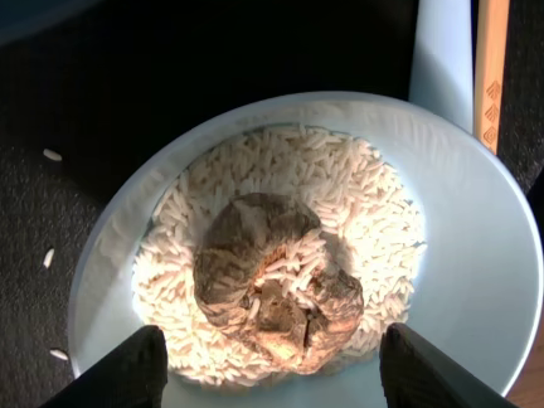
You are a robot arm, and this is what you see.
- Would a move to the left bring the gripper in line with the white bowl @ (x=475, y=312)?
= nope
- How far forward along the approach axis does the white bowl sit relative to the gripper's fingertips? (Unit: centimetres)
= 2.6
